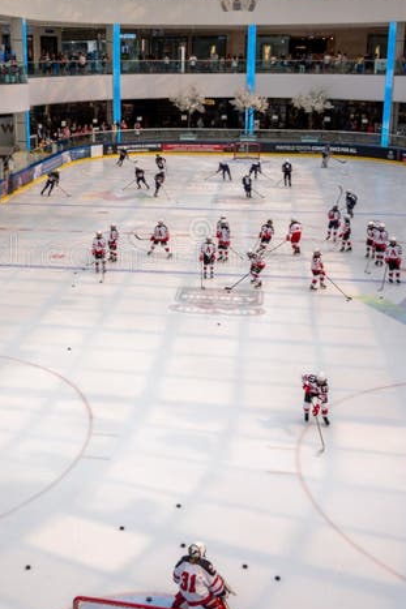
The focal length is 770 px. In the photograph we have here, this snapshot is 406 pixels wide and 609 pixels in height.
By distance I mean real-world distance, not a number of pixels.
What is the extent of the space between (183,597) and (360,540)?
2.70 meters

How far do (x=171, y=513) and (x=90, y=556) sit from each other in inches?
52.2

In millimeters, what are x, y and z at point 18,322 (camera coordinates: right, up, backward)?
(-4036, -395, -16712)

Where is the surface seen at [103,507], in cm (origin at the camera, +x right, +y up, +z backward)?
(-128, -260, -1006)

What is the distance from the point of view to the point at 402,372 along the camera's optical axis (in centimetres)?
1456

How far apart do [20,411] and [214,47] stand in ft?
155

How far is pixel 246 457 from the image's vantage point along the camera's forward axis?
11456 mm

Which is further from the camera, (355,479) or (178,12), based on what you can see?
(178,12)

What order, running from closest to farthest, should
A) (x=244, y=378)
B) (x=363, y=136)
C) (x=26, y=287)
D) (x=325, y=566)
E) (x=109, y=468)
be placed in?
(x=325, y=566), (x=109, y=468), (x=244, y=378), (x=26, y=287), (x=363, y=136)

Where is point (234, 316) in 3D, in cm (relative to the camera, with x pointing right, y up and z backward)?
(68, -24, -1747)

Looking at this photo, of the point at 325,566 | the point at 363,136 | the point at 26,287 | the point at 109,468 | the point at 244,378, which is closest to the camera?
the point at 325,566

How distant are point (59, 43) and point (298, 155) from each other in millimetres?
18685

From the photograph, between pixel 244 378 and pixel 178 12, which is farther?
pixel 178 12

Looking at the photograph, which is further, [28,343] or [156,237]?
[156,237]

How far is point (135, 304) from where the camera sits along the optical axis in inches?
709

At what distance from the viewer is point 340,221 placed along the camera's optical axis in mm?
24796

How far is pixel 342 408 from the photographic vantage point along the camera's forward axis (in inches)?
516

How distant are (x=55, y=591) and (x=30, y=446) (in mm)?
3338

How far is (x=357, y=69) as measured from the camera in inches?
1850

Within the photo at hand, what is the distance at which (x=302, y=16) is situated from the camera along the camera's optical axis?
4706 cm

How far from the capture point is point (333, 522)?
10.00 m

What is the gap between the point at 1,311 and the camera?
57.3 feet

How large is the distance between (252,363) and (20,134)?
2832cm
